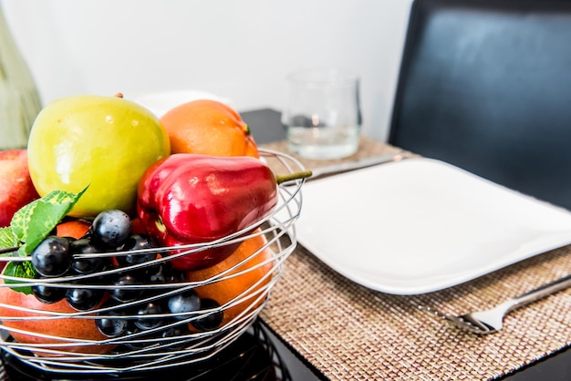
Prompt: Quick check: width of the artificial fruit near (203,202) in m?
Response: approximately 0.060 m

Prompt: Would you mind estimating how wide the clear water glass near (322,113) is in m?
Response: approximately 0.088 m

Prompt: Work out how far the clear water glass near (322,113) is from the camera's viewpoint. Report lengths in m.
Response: approximately 0.877 m

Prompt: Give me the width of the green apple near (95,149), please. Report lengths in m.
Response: approximately 0.079 m

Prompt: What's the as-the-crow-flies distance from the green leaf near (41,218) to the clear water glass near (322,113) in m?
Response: approximately 0.524 m

